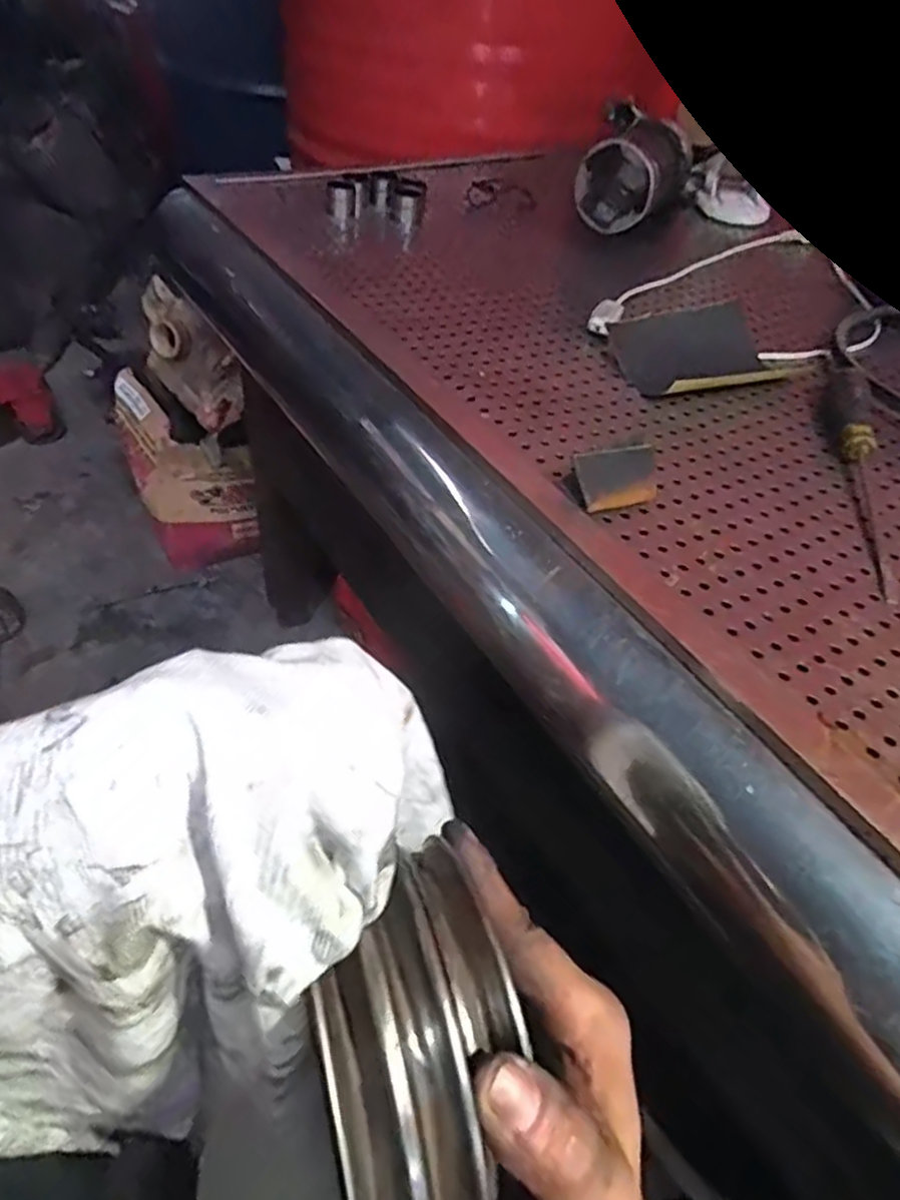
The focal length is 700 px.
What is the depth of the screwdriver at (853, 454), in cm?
48.9
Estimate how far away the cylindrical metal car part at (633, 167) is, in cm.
74.3
